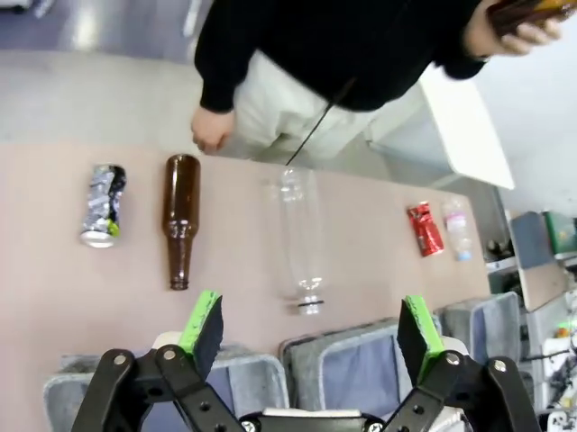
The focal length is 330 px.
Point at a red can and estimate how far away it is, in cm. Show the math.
Pixel: (429, 240)
Opposite edges: (417, 205), (434, 254)
Apparent size = √((434 − 417)² + (254 − 205)²) = 52 px
True size ≈ 11.9 cm
Depth = focal length × true size ÷ apparent size = 330 × 11.9 ÷ 52 = 75.5 cm
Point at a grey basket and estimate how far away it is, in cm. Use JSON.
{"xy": [247, 378], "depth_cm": 41.9}
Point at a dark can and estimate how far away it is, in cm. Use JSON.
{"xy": [101, 225], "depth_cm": 37.2}
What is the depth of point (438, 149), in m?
2.307
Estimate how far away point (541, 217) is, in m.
1.456
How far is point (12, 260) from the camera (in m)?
0.328
